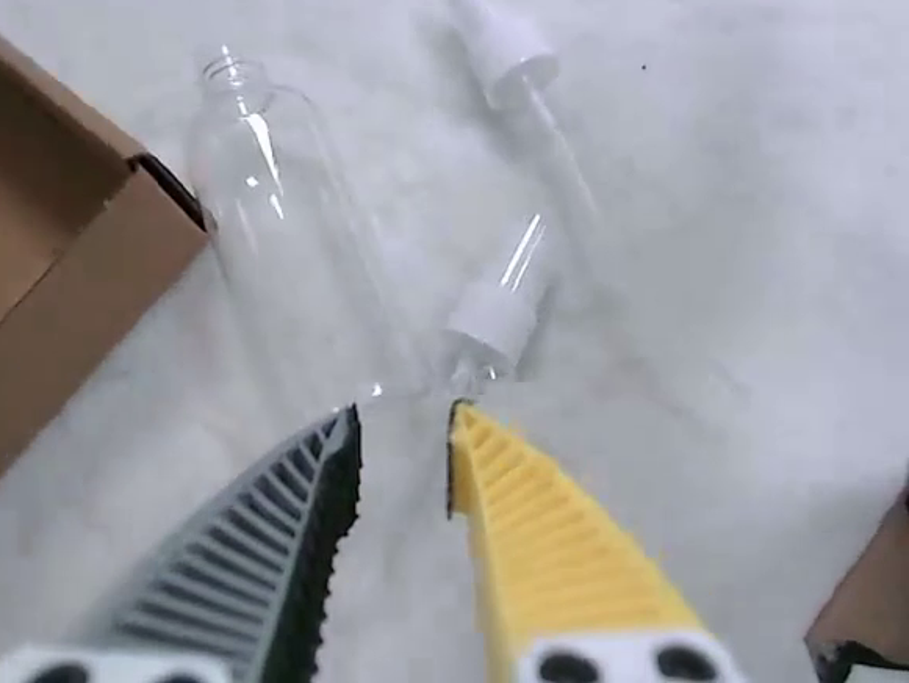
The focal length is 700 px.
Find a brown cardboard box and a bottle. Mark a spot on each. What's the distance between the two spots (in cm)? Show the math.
Brown cardboard box: at (52, 229), depth ≈ 22.2 cm
Bottle: at (326, 345), depth ≈ 21.5 cm
Offset in the image plane ≈ 9.4 cm
Depth offset = 22.2 - 21.5 = 0.7 cm
Distance = √(offset in the image plane² + depth offset²) = √(9.4² + 0.7²) = 9.4 cm
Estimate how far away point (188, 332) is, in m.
0.219
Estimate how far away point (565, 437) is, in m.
0.205
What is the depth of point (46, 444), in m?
0.212
